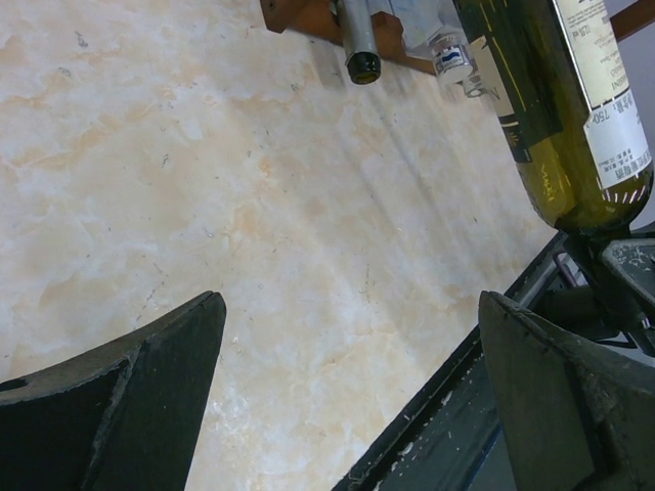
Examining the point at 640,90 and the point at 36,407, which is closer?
the point at 36,407

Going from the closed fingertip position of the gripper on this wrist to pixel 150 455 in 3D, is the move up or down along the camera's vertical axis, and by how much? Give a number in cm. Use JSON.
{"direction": "down", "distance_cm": 2.7}

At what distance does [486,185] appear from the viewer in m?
0.521

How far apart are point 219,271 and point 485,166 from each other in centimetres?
38.7

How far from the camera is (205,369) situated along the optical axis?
13.3 cm

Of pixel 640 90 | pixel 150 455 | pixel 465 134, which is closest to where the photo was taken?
pixel 150 455

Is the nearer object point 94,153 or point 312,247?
point 94,153

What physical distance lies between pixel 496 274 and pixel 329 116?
25.3 cm

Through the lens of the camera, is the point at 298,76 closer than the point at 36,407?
No

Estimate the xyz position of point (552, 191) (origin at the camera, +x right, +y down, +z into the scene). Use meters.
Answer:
(0.143, -0.034, 0.273)

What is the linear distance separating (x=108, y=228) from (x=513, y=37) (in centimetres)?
24.8

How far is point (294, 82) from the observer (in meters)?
0.366

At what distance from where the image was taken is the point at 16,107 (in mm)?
232

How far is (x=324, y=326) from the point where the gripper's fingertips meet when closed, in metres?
0.167

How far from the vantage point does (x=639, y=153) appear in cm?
24.6

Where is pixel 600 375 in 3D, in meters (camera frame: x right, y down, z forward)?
(0.049, 0.024, 0.077)

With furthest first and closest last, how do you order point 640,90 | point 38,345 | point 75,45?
1. point 640,90
2. point 75,45
3. point 38,345

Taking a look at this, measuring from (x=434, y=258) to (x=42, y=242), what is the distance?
12.12 inches

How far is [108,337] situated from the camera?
8.90 inches

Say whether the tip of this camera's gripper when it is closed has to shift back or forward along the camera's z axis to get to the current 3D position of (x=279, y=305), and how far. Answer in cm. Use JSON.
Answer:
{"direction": "forward", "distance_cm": 14.4}

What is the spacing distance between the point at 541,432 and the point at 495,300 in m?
0.043

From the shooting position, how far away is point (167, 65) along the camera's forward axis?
11.62 inches

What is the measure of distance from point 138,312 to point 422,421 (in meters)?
0.226

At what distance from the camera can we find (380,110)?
0.430 metres

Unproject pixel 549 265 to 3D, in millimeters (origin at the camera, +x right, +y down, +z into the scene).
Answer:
(288, 26, 558)

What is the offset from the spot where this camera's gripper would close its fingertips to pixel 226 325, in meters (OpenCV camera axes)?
(-0.067, 0.028, 0.117)

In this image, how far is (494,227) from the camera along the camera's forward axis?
19.81 inches
